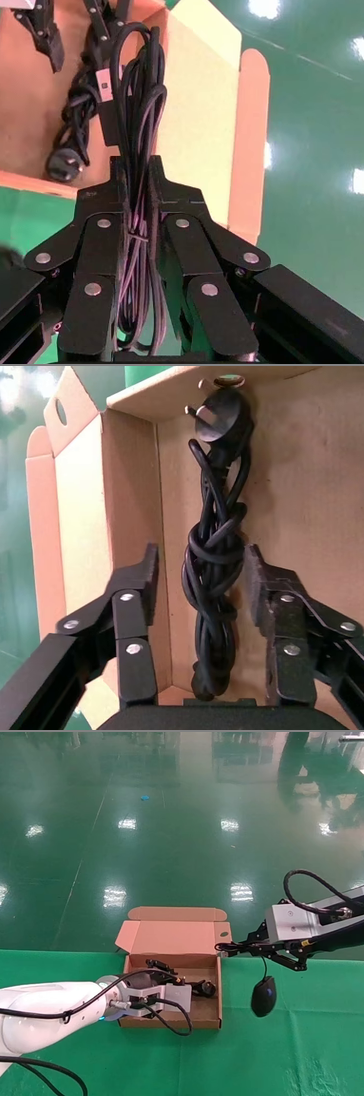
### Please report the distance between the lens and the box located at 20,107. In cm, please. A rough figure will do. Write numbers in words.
forty centimetres

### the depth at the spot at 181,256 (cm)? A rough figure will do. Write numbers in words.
ten centimetres

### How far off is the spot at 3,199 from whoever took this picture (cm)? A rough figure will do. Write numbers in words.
thirty-eight centimetres

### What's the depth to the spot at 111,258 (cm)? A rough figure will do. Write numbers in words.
ten centimetres

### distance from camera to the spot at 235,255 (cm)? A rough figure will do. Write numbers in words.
eleven centimetres

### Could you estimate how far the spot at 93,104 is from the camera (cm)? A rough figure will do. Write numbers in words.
forty-four centimetres

